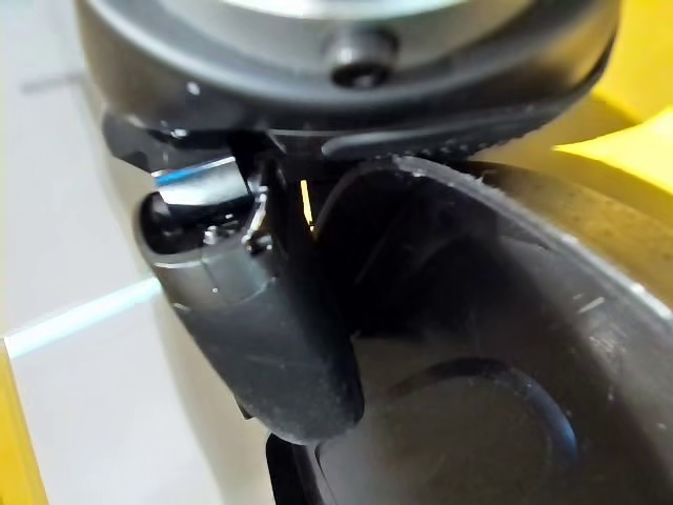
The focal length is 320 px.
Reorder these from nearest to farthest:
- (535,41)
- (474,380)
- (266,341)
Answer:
(535,41) → (266,341) → (474,380)

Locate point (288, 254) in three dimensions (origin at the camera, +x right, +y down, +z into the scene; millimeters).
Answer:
(-10, -2, 65)

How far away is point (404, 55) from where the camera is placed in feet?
0.144

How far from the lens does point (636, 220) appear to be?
0.076 metres

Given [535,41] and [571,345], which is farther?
[571,345]

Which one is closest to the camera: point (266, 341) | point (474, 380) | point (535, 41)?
point (535, 41)

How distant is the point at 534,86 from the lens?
0.157ft

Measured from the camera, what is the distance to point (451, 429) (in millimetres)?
103

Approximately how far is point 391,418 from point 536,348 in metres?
0.057

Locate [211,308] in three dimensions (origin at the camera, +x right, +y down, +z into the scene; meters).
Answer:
(-0.024, 0.009, 0.062)

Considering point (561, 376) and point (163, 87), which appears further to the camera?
point (561, 376)

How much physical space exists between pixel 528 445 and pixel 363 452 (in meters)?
0.065

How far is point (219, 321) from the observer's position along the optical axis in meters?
0.064

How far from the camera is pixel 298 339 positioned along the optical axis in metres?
0.071

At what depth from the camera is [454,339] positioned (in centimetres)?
9.5

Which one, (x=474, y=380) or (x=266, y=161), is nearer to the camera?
(x=266, y=161)

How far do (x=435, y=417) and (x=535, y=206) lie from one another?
0.074 metres

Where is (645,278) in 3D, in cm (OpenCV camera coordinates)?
(6.0, 0.3, 6.1)

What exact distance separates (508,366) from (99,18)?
113mm

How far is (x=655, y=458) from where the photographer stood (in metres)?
0.069

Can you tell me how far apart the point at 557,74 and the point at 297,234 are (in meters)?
0.053

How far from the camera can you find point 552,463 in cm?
8.6

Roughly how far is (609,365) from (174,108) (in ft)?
0.335
